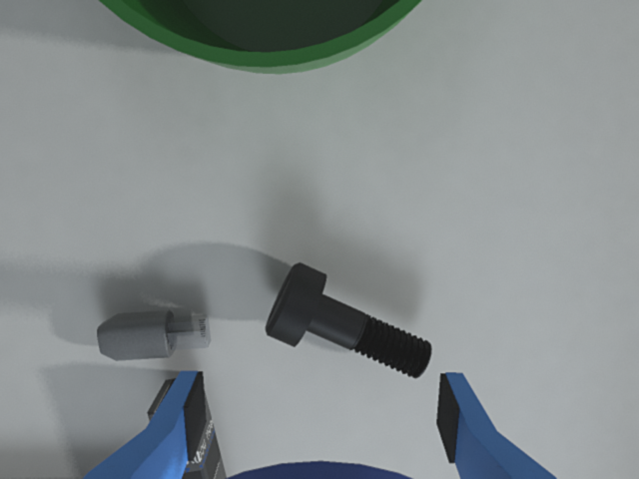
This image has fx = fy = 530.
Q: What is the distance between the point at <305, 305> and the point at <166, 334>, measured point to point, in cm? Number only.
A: 6.0
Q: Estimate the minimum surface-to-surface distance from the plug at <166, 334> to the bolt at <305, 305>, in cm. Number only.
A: 2.4
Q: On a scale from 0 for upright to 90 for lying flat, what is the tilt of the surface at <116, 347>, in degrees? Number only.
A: 89
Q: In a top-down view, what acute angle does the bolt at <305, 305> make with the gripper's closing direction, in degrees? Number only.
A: 25
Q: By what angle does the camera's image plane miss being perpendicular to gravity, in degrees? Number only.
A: 14
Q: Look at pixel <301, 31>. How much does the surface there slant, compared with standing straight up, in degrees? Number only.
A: 90
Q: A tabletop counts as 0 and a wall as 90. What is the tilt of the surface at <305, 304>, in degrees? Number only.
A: 24
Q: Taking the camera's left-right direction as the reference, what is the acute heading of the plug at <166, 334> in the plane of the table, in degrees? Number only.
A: 4
